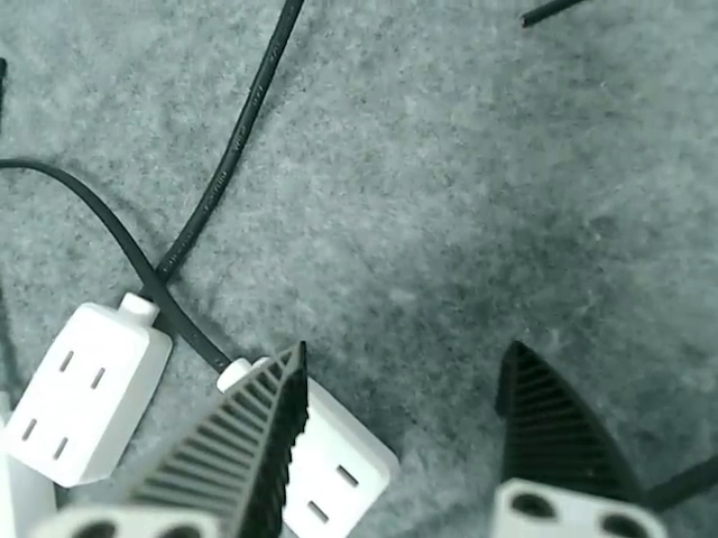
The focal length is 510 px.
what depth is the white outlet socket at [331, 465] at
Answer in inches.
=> 5.2 inches
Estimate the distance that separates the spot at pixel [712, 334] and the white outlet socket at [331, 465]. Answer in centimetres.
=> 11.1 centimetres
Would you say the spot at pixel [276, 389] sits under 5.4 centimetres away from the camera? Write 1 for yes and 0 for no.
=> 0
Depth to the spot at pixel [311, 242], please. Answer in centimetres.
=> 16.6 centimetres
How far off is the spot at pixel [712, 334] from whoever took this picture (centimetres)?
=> 14.0 centimetres
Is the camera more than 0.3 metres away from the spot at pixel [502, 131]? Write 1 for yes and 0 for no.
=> 0
